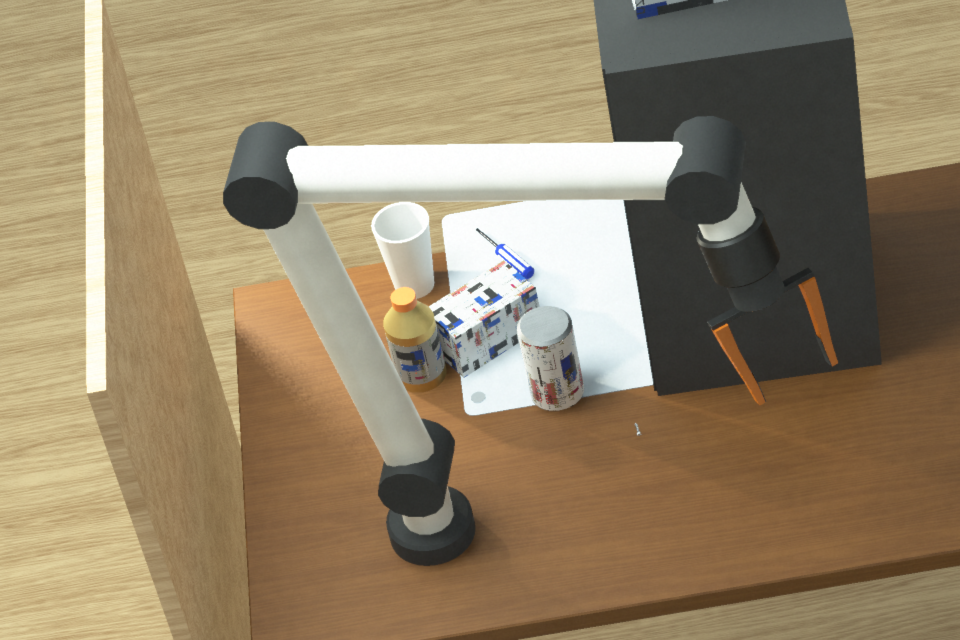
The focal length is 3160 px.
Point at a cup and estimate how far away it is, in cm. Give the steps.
Position in the image: (406, 246)
Endpoints: (381, 253), (430, 248)
Size in the image = √((430 - 381)² + (253 - 248)²) = 49 px
Real size ≈ 6.1 cm
Depth = focal length × real size / size in the image = 3160 × 6.1 / 49 = 393.4 cm
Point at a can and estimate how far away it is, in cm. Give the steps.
Position in the image: (550, 358)
Endpoints: (540, 307), (561, 409)
Size in the image = √((561 - 540)² + (409 - 307)²) = 104 px
Real size ≈ 13.1 cm
Depth = focal length × real size / size in the image = 3160 × 13.1 / 104 = 398.0 cm
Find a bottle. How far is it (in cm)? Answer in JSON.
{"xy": [414, 342], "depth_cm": 379.6}
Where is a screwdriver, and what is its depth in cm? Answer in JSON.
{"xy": [510, 257], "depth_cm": 397.2}
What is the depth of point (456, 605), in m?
3.617
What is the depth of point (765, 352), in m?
3.750
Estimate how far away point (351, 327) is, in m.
3.422
